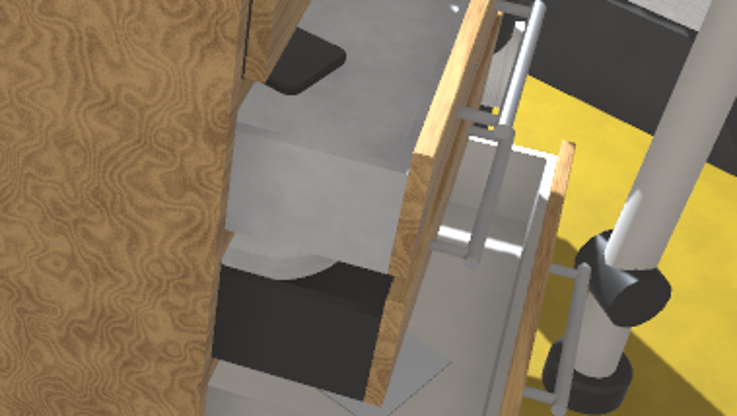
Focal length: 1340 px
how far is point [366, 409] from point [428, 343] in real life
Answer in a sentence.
As the crow flies, point [428, 343] to point [366, 409] is 96 millimeters.

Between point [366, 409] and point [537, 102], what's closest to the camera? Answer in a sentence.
In the depth comparison of point [366, 409] and point [537, 102], the closer one is point [366, 409].

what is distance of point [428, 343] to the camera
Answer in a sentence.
The depth of point [428, 343] is 1077 millimeters.

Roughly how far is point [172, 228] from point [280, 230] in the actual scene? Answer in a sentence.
The straight-line distance between point [172, 228] and point [280, 230] is 65 millimeters.

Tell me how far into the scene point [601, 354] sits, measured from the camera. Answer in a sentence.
Point [601, 354] has a depth from the camera of 1197 millimeters.

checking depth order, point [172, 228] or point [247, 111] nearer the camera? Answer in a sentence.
In the comparison between point [172, 228] and point [247, 111], the closer to the camera is point [172, 228].

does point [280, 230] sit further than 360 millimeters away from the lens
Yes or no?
Yes.

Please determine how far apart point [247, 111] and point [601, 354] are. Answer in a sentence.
The vector from point [247, 111] to point [601, 354] has a length of 451 millimeters.

